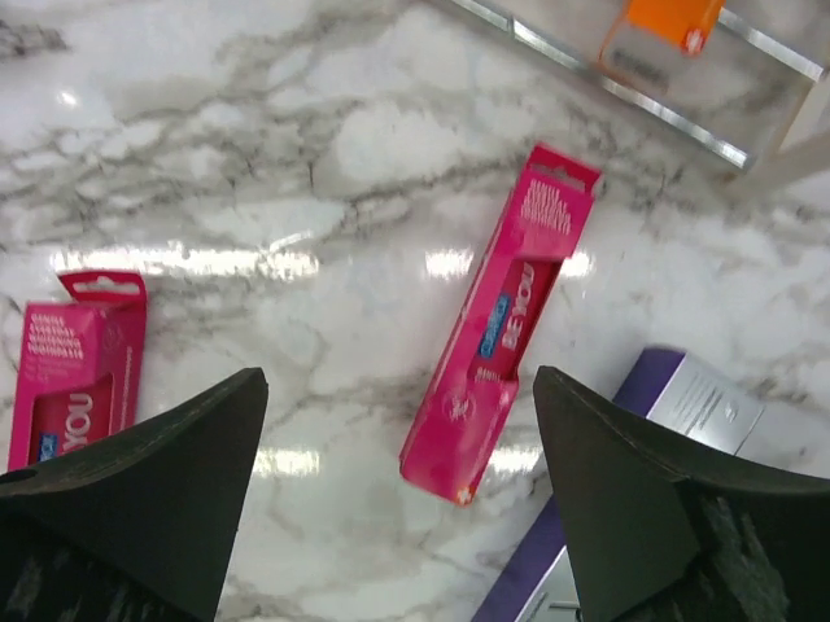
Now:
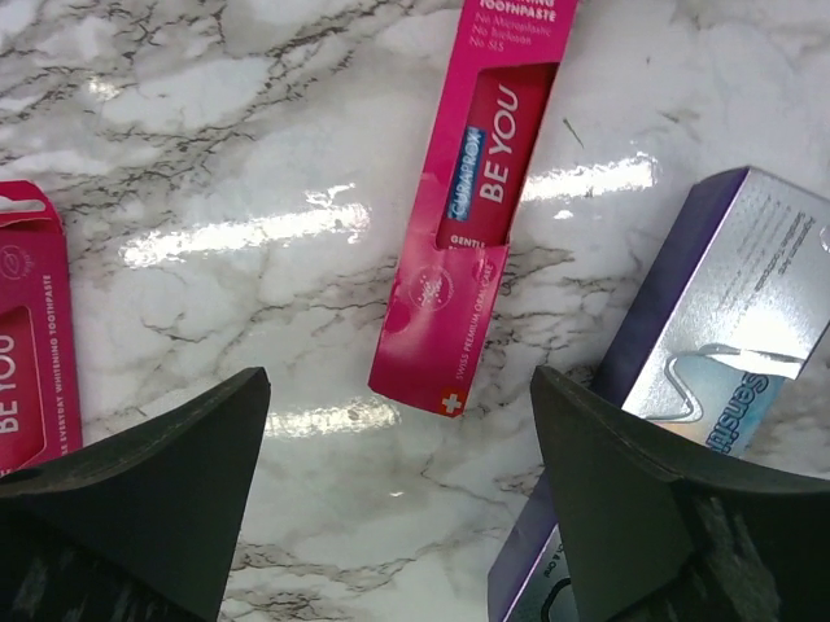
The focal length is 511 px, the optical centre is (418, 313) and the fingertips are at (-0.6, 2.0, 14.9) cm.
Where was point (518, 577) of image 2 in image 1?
out of view
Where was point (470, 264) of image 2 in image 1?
[491, 393]
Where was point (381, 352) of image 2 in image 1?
[412, 447]
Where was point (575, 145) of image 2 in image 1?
[566, 308]
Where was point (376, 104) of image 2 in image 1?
[424, 252]
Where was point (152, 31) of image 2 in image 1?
[255, 166]
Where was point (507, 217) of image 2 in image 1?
[517, 359]
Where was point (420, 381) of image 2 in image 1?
[441, 474]
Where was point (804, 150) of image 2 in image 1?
[718, 334]
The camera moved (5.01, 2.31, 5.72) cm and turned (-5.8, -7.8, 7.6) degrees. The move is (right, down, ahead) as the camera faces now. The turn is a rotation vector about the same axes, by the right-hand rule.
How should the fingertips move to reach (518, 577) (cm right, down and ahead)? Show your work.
Match in image 1: out of view, so can't triangulate
Depth ≈ 19.0 cm
Right of the camera = (x - centre x) * depth / focal length = (518 - 418) * 19.0 / 511 = 3.7 cm
Down from the camera = (y - centre y) * depth / focal length = (577 - 313) * 19.0 / 511 = 9.8 cm
From the fingertips = (right, down, depth) - fingertips = (3.7, 9.8, 19.0) - (-0.6, 2.0, 14.9) = (4.3, 7.8, 4.1) cm
If I closed now, would that point be between the fingertips? no
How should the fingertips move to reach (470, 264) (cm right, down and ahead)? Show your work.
Match in image 1: (491, 393)
Lens distortion: small
Corrected for the turn = (491, 393) rotated by (5.8, 7.8, -7.6) degrees = (569, 327)
Shift in x = 569 - 470 = 99 px
Pixels from centre = 569 - 418 = 151 px
Depth = (focal length * move right - pixels from centre * move ahead) / shift = (511 * 5.01 - 151 * 5.72) / 99 = (2560.11 - 863.72) / 99 = 1696.39 / 99 = 17.1 cm
Right of the camera = (x - centre x) * depth / focal length = (470 - 418) * 17.1 / 511 = 1.7 cm
Down from the camera = (y - centre y) * depth / focal length = (264 - 313) * 17.1 / 511 = -1.6 cm
From the fingertips = (right, down, depth) - fingertips = (1.7, -1.6, 17.1) - (-0.6, 2.0, 14.9) = (2.3, -3.6, 2.2) cm
If I closed now, would that point be between the fingertips? no
